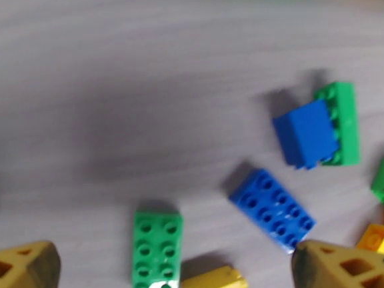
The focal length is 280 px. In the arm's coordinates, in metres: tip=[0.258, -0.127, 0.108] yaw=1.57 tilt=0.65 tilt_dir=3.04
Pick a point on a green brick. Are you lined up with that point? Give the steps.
Green brick: at (158, 254)
Where the gripper would land if it went straight down: (162, 223)
Gap right in the image ≈ -0.003 m
Gap up in the image ≈ -0.021 m
Image right, in the arm's axes = (cos(yaw), sin(yaw)) = (cos(1.57), sin(1.57)) = (0.001, 1.000)
Image up, in the arm's axes = (-sin(yaw), cos(yaw)) = (-1.000, 0.001)
Move = gap right · image right + gap up · image up = -0.003 · (0.001, 1.000) + (-0.021) · (-1.000, 0.001) = (0.021, -0.003) m
Target = tip + move = (0.258, -0.127) + (0.021, -0.003) = (0.279, -0.130) m
Distance to move = √(0.021² + (-0.003)²) = 0.021 m
Lined up (within 0.02 m)? 0.021 ≥ 0.02, so no
